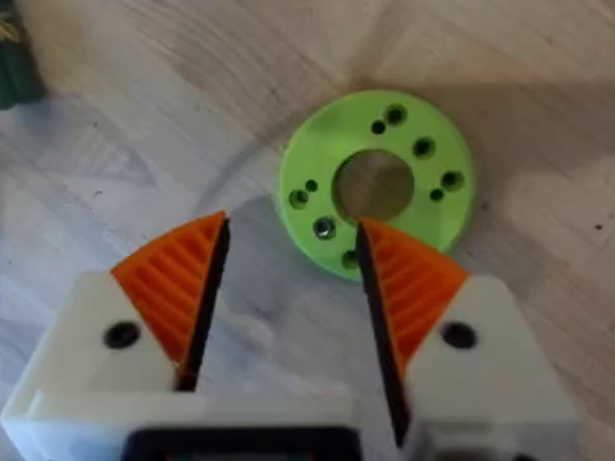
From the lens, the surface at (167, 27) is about 23.2 centimeters away.
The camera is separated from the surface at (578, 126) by 21.5 centimeters.
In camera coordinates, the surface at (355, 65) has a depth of 22.3 centimeters.
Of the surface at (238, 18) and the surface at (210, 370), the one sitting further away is the surface at (210, 370).
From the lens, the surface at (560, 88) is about 21.3 centimeters away.
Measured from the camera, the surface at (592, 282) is 22.8 centimeters away.
